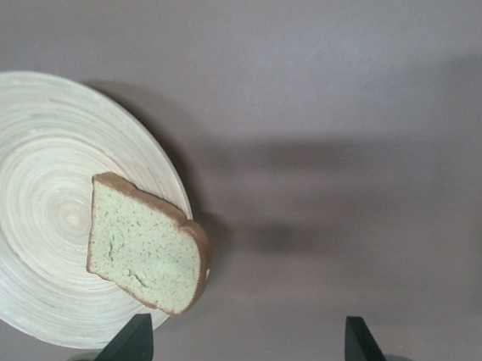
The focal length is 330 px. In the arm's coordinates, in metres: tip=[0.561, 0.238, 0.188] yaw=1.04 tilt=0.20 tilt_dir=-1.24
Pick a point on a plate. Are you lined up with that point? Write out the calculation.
Plate: pixel (42, 220)
Spot straight below the gripper: (284, 214)
Gap right in the picture ≈ -0.280 m
Gap up in the picture ≈ -0.013 m
Picture right, in the arm's axes = (cos(yaw), sin(yaw)) = (cos(1.04), sin(1.04)) = (0.506, 0.862)
Picture up, in the arm's axes = (-sin(yaw), cos(yaw)) = (-0.862, 0.506)
Move = gap right × picture right + gap up × picture up = -0.280 × (0.506, 0.862) + (-0.013) × (-0.862, 0.506) = (-0.130, -0.248) m
Target = tip + move = (0.561, 0.238) + (-0.130, -0.248) = (0.431, -0.010) m
Length of the move = √((-0.130)² + (-0.248)²) = 0.280 m
Lined up (within 0.02 m)? 0.280 ≥ 0.02, so no
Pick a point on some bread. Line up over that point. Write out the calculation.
Bread: pixel (145, 246)
Spot straight below the gripper: (284, 214)
Gap right in the picture ≈ -0.136 m
Gap up in the picture ≈ -0.024 m
Picture right, in the arm's axes = (cos(yaw), sin(yaw)) = (cos(1.04), sin(1.04)) = (0.506, 0.862)
Picture up, in the arm's axes = (-sin(yaw), cos(yaw)) = (-0.862, 0.506)
Move = gap right × picture right + gap up × picture up = -0.136 × (0.506, 0.862) + (-0.024) × (-0.862, 0.506) = (-0.048, -0.129) m
Target = tip + move = (0.561, 0.238) + (-0.048, -0.129) = (0.513, 0.109) m
Length of the move = √((-0.048)² + (-0.129)²) = 0.138 m
Lined up before moving (within 0.02 m)? 0.138 ≥ 0.02, so no
